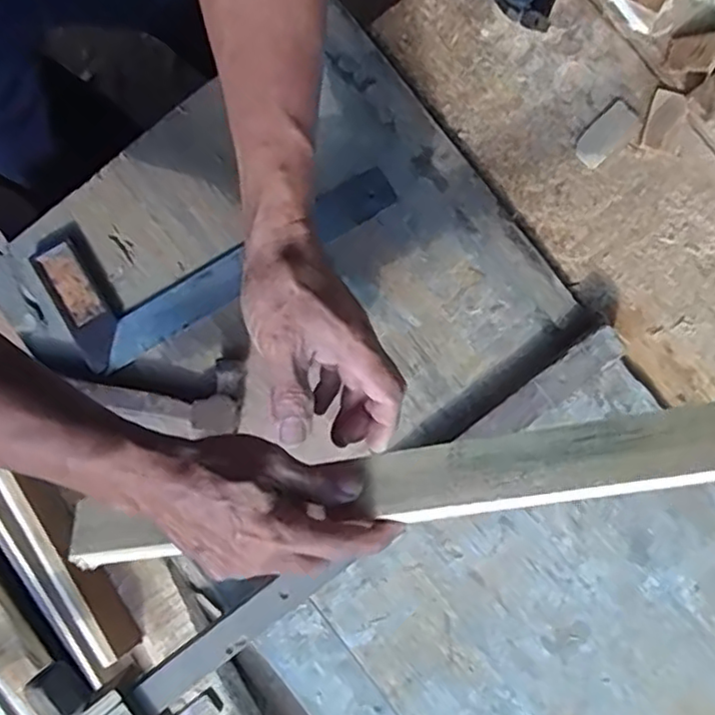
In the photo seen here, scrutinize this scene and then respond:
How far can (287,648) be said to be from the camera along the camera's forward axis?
1.909 feet

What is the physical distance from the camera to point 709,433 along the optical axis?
14.34 inches

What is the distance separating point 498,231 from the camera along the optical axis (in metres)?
0.57

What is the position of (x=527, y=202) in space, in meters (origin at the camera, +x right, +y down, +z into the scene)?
(0.151, -0.137, 0.584)

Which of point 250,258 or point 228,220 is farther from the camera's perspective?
point 228,220

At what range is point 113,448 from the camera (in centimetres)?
37.5

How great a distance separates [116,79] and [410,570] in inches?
48.57

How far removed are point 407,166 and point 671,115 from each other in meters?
0.24

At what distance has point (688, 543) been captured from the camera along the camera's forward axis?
565mm

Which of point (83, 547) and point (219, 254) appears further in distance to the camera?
point (219, 254)

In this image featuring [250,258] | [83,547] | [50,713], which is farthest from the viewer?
[50,713]

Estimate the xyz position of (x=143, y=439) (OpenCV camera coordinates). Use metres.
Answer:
(-0.124, 0.047, 0.383)

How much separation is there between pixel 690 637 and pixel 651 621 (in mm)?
35

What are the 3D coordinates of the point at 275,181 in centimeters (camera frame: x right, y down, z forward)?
(-4.5, -9.7, 36.4)

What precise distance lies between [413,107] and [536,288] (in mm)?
191

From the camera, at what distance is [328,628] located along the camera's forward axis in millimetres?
584

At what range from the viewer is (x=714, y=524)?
1.845 feet

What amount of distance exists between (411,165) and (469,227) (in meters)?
0.07

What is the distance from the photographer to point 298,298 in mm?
359

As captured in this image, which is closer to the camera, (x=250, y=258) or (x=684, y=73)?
(x=250, y=258)

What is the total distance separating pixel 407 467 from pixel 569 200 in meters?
0.31

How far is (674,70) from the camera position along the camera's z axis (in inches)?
22.58

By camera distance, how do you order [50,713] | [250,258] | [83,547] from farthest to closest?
[50,713] → [83,547] → [250,258]
